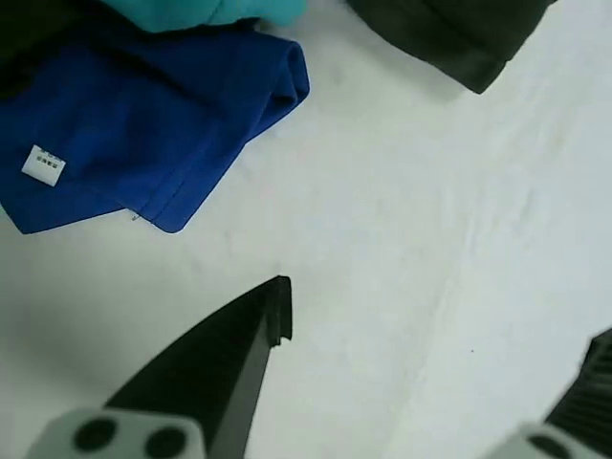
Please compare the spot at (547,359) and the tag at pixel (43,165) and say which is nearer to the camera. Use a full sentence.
Of the spot at (547,359) and the tag at pixel (43,165), the camera is closer to the tag at pixel (43,165).

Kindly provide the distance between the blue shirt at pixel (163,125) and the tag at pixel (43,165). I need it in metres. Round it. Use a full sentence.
The distance separating the blue shirt at pixel (163,125) and the tag at pixel (43,165) is roughly 0.06 metres.

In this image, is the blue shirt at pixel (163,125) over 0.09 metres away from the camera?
yes

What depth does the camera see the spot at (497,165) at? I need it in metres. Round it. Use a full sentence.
The distance between the lens and the spot at (497,165) is 0.19 metres.

